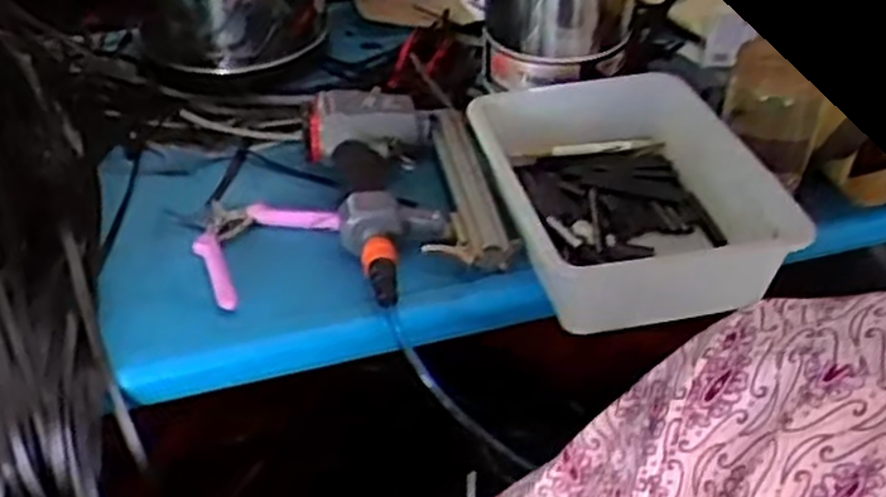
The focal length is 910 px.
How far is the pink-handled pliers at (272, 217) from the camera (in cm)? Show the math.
Edge pixels: (217, 307), (337, 213)
Physical span across the view ≈ 13.0 cm
Span in the image = sqrt((337 - 217)^2 + (307 - 213)^2) = 152 px
Depth = focal length * physical span / span in the image = 910 * 13.0 / 152 = 77.8 cm
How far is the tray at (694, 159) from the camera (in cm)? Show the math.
Edge pixels: (598, 80), (706, 316)
Physical span across the view ≈ 22.0 cm
Span in the image = sqrt((706 - 598)^2 + (316 - 80)^2) = 260 px
Depth = focal length * physical span / span in the image = 910 * 22.0 / 260 = 77.0 cm
